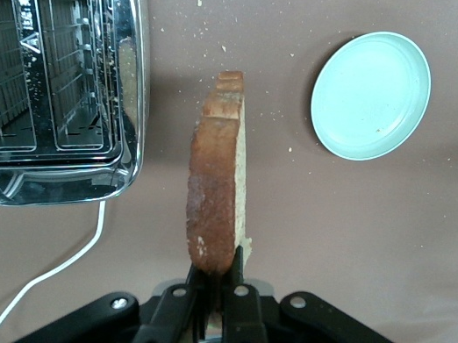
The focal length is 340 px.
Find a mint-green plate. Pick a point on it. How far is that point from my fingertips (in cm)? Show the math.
Where the fingertips would meet: at (218, 264), depth ≈ 16.4 cm
Mint-green plate: at (370, 97), depth ≈ 53.2 cm
Forward = object depth - fingertip depth = 53.2 - 16.4 = 36.8 cm
Right of the fingertips ≈ 21.6 cm
Down from the fingertips ≈ -12.3 cm
Straight-line distance = sqrt(forward^2 + right^2 + down^2) = sqrt(36.8^2 + 21.6^2 + (-12.3)^2) = 44.4 cm
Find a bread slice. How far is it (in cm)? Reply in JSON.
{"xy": [218, 150], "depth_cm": 13.1}
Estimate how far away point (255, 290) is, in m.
0.119
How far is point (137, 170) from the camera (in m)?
0.308
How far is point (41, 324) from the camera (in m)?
0.556
